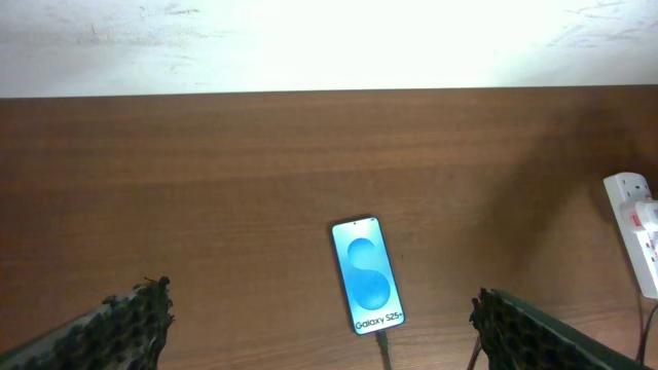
To touch the phone and then the socket, should the gripper travel to the right or left?
Answer:
right
Suppose a robot must pull the socket, not push it, so it ends up further off-centre in the image. Which side of the socket should the gripper hold, left or right?
Answer:
right
With y growing downward, would a filter keeping objects whose y is smaller than the y of the phone keep the socket?
Answer:
yes
